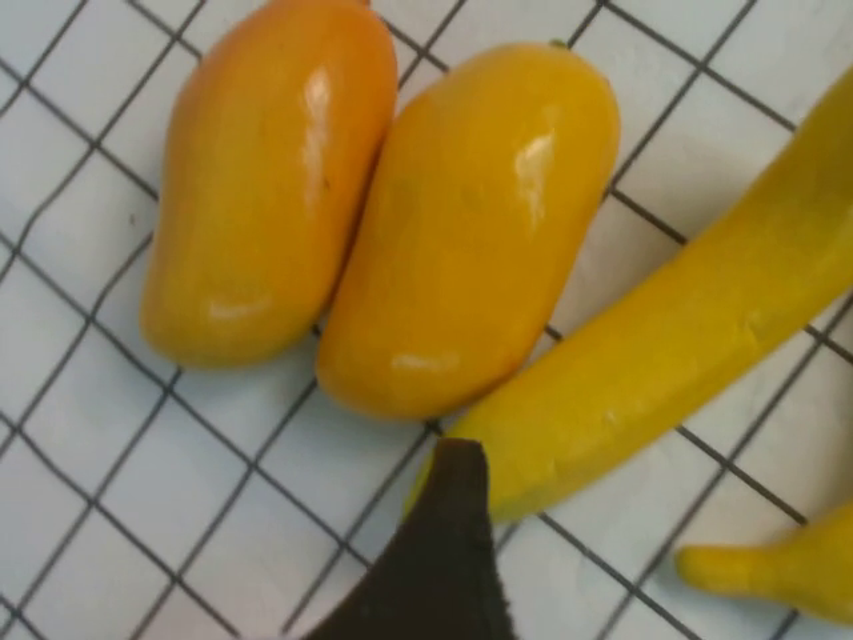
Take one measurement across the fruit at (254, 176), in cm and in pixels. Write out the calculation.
Real size ≈ 6.0 cm
Endpoints: (166, 148), (359, 211)
Size in pixels = √((359 − 166)² + (211 − 148)²) = 203 px
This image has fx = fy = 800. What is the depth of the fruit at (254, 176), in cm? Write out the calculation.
Depth = focal length × real size / size in pixels = 800 × 6.0 / 203 = 23.6 cm
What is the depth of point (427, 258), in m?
0.21
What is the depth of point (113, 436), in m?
0.29
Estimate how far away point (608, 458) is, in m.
0.21
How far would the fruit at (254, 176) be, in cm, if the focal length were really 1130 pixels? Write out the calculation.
Depth = focal length × real size / size in pixels = 1130 × 6.0 / 203 = 33.4 cm
